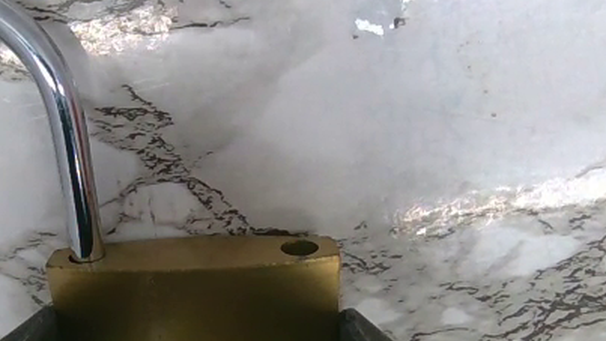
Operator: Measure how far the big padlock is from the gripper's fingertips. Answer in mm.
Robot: ~12 millimeters
